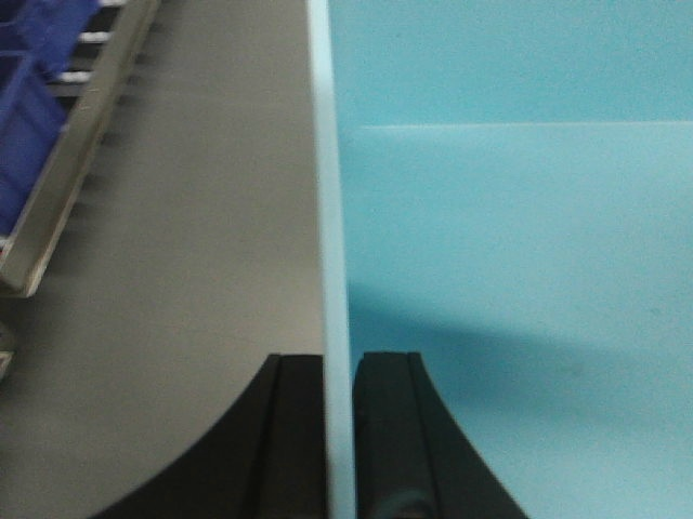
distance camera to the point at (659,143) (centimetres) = 21.4
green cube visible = 0
